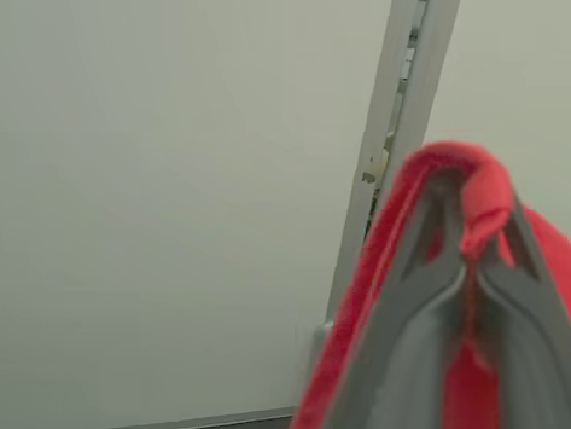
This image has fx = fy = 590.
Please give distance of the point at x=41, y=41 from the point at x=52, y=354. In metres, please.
approximately 0.383 metres
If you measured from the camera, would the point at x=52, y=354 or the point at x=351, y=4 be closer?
the point at x=351, y=4
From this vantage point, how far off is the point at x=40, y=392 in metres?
approximately 0.834 metres
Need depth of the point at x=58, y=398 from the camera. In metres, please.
approximately 0.844 metres
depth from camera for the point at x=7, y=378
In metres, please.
approximately 0.816 metres
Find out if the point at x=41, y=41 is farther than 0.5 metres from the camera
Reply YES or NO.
YES
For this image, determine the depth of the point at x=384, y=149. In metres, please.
approximately 0.729 metres
